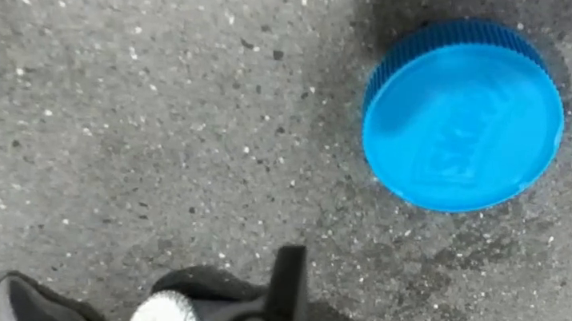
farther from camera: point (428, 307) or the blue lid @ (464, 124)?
Point (428, 307)
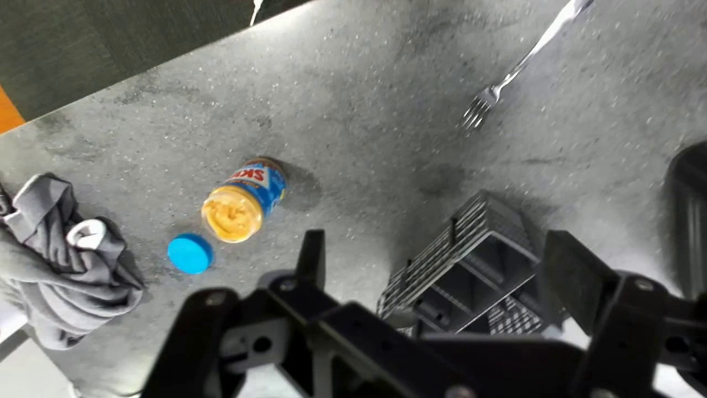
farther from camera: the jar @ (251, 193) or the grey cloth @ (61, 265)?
The grey cloth
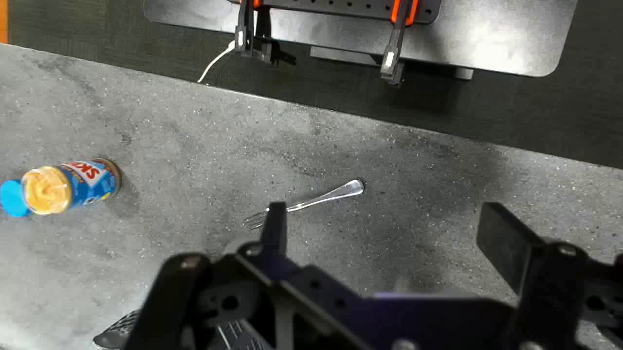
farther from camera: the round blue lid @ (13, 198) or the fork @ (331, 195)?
The round blue lid
